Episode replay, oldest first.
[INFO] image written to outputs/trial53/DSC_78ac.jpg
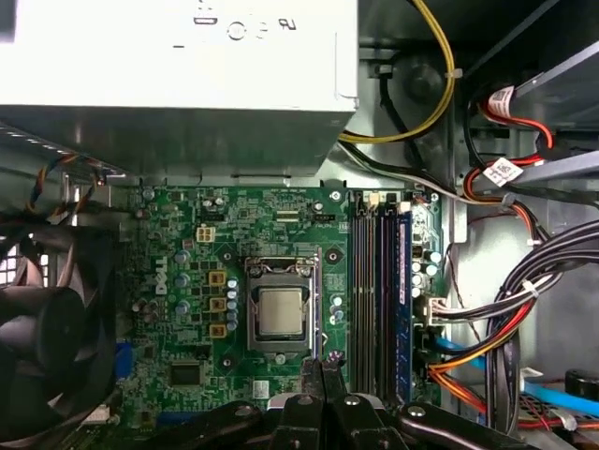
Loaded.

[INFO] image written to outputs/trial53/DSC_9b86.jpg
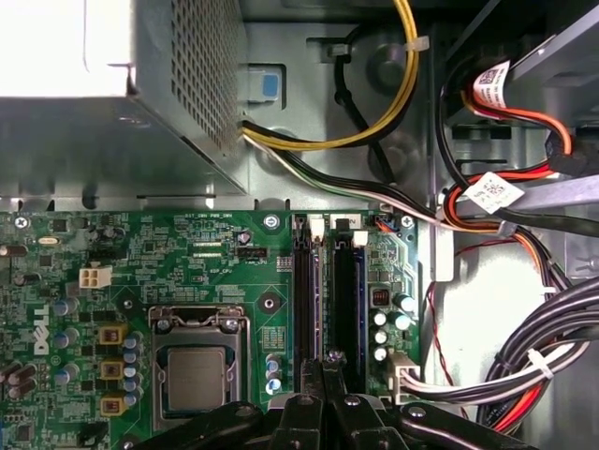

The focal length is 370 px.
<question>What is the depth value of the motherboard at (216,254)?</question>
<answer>Depth: 198 millimeters.</answer>
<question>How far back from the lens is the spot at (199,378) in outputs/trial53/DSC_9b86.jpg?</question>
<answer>191 millimeters from the camera.</answer>
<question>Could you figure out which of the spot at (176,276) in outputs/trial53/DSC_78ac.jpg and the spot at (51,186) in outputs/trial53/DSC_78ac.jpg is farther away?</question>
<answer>The spot at (176,276) in outputs/trial53/DSC_78ac.jpg, by depth.</answer>
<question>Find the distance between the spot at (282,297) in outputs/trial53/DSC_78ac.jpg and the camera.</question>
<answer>Its depth is about 258 millimeters.</answer>
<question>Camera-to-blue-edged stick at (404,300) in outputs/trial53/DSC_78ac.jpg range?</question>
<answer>Depth: 243 millimeters.</answer>
